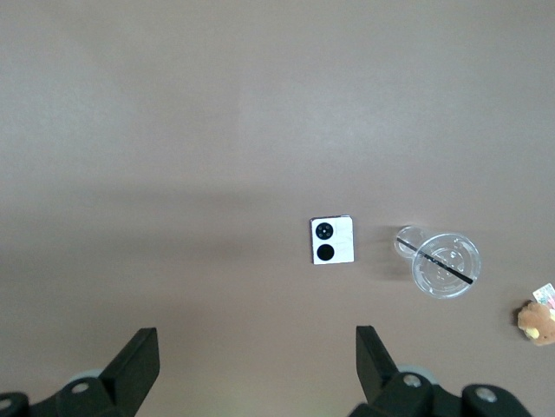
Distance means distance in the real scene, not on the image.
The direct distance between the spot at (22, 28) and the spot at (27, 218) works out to 0.333 metres.
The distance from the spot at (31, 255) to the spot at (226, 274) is 0.375 metres.
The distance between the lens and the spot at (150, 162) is 0.606 metres.
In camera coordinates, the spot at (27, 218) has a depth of 0.623 metres.
